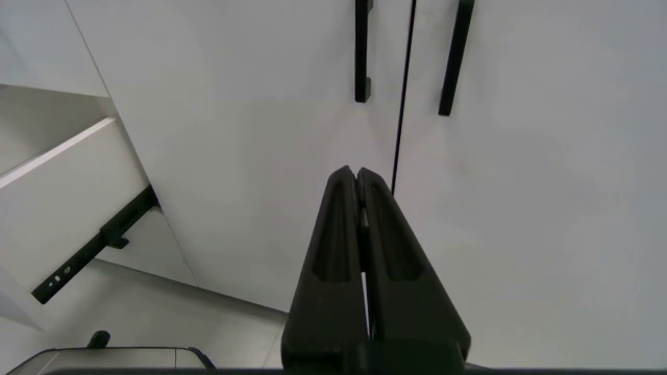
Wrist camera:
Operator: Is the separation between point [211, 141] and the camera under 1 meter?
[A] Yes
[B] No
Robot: A
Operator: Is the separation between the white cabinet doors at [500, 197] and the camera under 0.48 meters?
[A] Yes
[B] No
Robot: A
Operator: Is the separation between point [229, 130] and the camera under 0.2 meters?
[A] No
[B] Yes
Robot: A
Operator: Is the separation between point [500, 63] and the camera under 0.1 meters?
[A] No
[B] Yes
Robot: A
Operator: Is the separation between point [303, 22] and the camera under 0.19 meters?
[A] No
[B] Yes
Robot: A
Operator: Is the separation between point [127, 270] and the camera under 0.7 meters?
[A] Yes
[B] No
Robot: B
